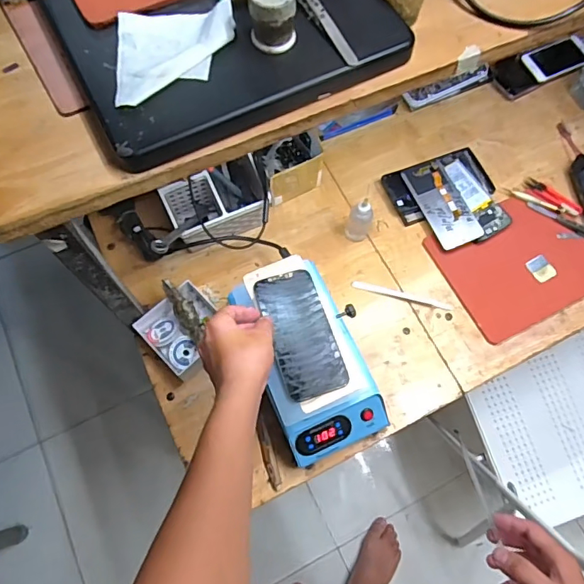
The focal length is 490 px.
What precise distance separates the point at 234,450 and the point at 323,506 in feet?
3.183

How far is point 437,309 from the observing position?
742 millimetres

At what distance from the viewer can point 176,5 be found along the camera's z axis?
39.4 centimetres

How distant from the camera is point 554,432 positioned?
95.9 centimetres

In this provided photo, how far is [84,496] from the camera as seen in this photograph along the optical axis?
50.98 inches

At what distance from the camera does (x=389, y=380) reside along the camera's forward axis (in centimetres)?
70.9

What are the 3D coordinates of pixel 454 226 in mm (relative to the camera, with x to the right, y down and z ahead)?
(258, -104, 765)

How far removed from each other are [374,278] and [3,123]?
20.83 inches

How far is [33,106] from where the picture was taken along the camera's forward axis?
38.2 centimetres

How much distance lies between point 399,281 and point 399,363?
0.433 ft

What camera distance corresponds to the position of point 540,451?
0.940 meters

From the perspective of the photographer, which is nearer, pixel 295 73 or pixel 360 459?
pixel 295 73

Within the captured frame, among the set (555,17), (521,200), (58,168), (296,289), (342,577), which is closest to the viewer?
(58,168)

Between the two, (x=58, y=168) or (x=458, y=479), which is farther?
(x=458, y=479)

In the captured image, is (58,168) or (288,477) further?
(288,477)

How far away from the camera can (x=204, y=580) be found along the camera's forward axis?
34.9 cm

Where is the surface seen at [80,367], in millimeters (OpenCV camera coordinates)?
(-584, 210, 1374)

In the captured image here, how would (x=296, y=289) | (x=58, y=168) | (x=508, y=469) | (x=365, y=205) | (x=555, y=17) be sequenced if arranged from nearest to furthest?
1. (x=58, y=168)
2. (x=555, y=17)
3. (x=296, y=289)
4. (x=365, y=205)
5. (x=508, y=469)

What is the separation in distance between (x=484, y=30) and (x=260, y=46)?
0.199 m

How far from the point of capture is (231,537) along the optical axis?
0.379 m

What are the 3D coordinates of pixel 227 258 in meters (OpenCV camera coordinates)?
(-0.101, -0.052, 0.772)

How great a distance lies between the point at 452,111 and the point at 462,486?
3.034 feet

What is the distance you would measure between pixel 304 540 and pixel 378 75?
118.6 cm
